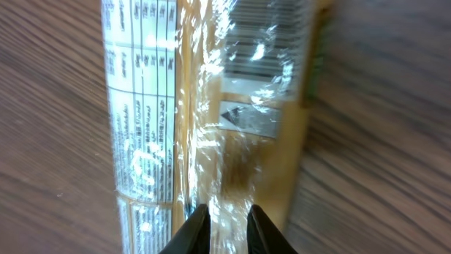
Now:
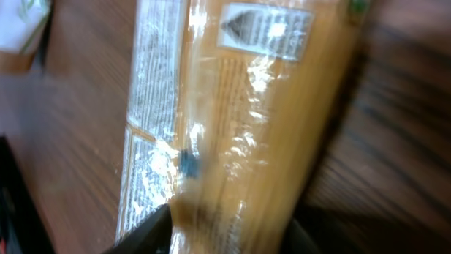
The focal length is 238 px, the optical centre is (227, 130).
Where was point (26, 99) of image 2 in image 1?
out of view
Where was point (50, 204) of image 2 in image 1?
out of view
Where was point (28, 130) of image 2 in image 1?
out of view
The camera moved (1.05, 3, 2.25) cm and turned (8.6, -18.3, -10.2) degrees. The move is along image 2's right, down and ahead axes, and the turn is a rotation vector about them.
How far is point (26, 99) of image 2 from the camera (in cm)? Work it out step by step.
Match in image 1: out of view, so can't triangulate
Depth ≈ 30.1 cm
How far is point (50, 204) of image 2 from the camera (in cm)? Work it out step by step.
Match in image 1: out of view, so can't triangulate
Depth ≈ 28.9 cm
